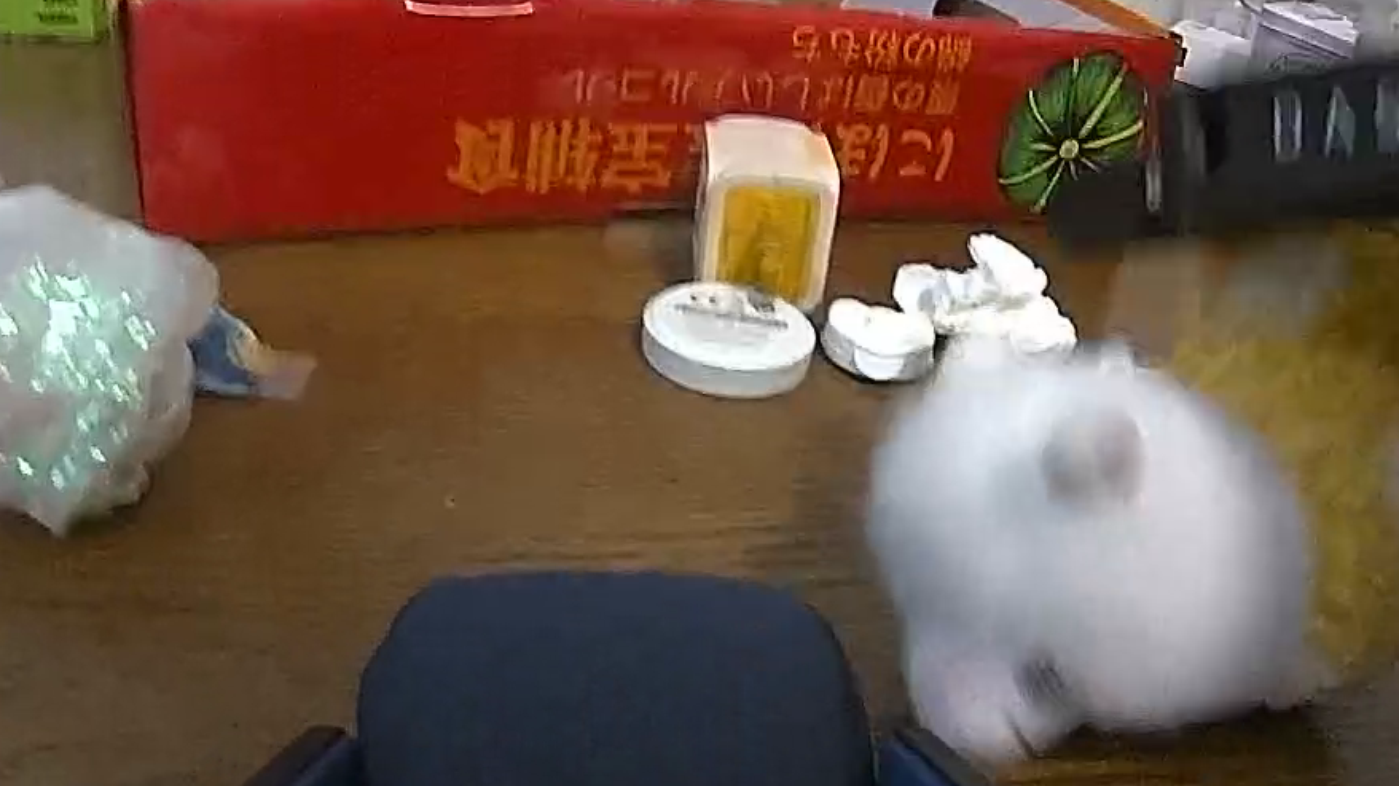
- What's the camera depth reading for the round white lid at (728,341) in cm? Write "absent" for anything that's not in the picture.
- It's roughly 27.4cm from the lens.
- Locate a small yellow-and-cream cube box and estimate the distance from the camera (cm). Write "absent" for anything that's not in the picture.
- (764,203), 28.8cm
- is there a red cardboard box here
- Yes.
